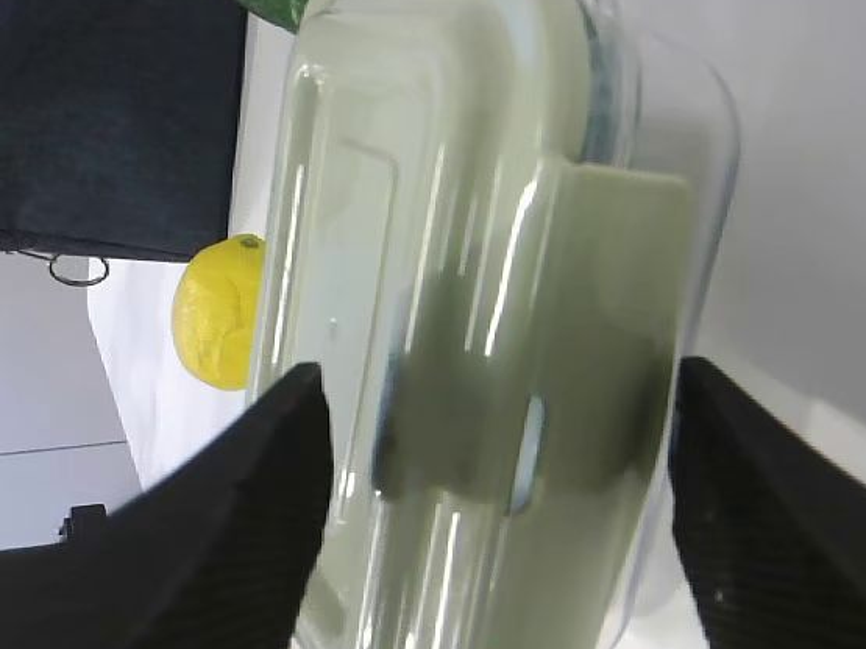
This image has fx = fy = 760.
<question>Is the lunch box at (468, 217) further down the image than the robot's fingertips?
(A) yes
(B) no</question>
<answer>(B)</answer>
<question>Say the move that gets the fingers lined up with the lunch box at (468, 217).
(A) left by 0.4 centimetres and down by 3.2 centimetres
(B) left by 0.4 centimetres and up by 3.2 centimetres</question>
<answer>(B)</answer>
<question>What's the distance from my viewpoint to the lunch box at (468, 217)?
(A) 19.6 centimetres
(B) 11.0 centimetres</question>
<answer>(B)</answer>
